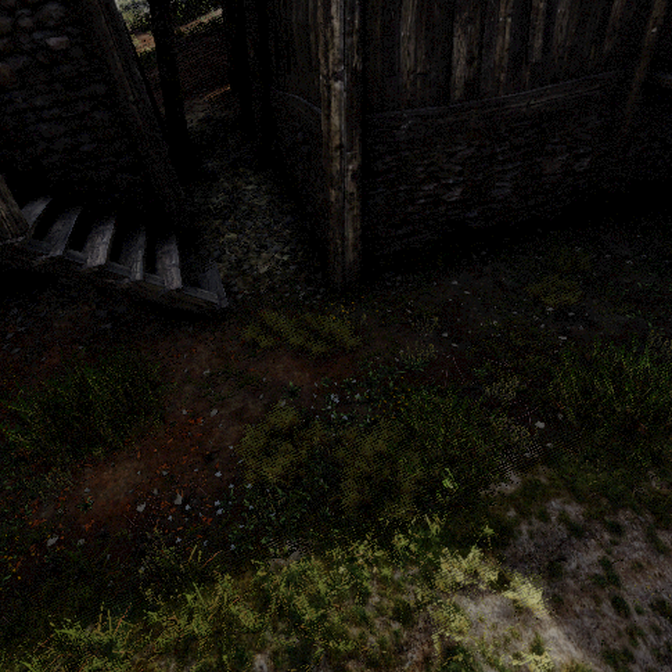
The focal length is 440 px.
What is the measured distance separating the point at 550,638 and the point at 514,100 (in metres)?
6.68

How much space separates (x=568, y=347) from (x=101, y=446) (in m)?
6.06

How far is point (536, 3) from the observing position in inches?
236

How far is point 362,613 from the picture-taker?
12.2 ft

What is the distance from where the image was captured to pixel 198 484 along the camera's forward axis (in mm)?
4908

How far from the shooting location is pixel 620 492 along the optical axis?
433cm

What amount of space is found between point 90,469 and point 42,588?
50.9 inches

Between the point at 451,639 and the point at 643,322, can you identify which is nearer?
the point at 451,639

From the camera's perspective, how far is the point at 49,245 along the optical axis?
19.5 feet

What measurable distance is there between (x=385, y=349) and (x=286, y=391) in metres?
1.52

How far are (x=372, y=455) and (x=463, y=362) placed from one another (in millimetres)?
2089

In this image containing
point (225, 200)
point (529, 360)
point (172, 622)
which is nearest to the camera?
point (172, 622)

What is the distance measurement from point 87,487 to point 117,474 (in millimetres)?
320

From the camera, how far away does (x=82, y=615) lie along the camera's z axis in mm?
3925

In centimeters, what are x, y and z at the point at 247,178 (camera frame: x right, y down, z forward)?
(-211, -372, 1013)

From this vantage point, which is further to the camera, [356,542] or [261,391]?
[261,391]

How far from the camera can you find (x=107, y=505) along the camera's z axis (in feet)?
15.7

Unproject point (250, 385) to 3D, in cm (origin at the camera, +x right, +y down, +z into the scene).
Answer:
(-119, 67, 604)

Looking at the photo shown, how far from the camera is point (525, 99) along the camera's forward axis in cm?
668

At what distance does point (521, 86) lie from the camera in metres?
6.61

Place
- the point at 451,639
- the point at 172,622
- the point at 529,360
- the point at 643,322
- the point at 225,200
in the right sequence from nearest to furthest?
the point at 451,639
the point at 172,622
the point at 529,360
the point at 643,322
the point at 225,200

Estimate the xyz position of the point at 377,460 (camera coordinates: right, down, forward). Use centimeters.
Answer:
(43, 133, 489)

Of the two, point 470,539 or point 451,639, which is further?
point 470,539
